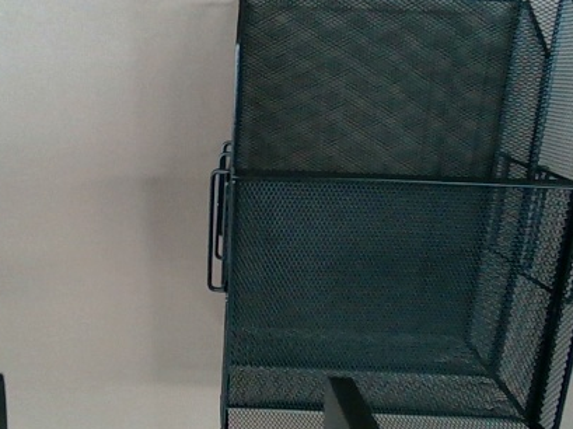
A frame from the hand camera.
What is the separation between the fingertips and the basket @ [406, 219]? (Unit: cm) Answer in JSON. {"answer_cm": 39.8}
